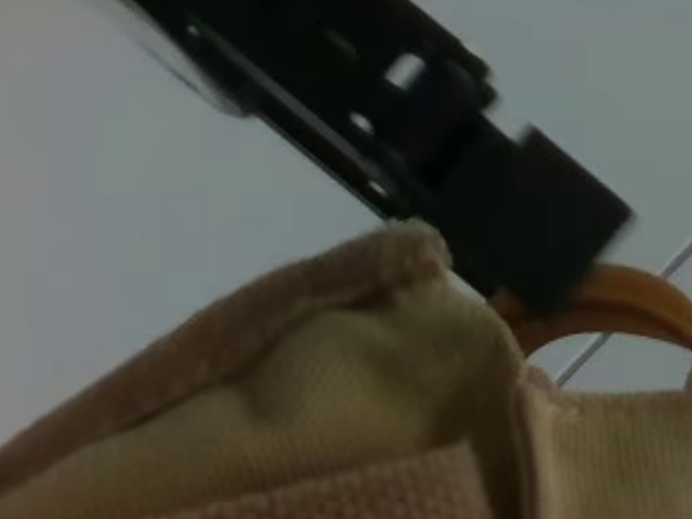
distance from the point at [231, 275] to the point at [123, 106] (cm) ... 12
depth of the point at [56, 121] (cm) ... 69
distance from camera to the point at [231, 275] (cm) ... 61
the point at [63, 154] camera range (cm) ... 68
3D dist the point at [25, 99] to the point at [294, 193] (cm) ... 16
front-most of the point at [25, 99], the point at [609, 66] ... point at [609, 66]
the point at [123, 106] depth (cm) ... 68
